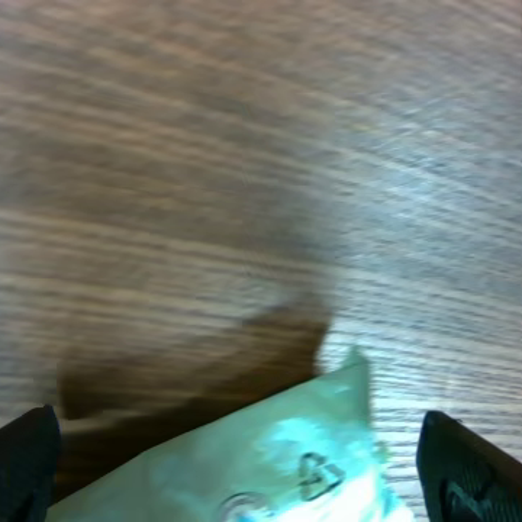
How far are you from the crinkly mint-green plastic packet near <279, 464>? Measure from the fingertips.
11 mm
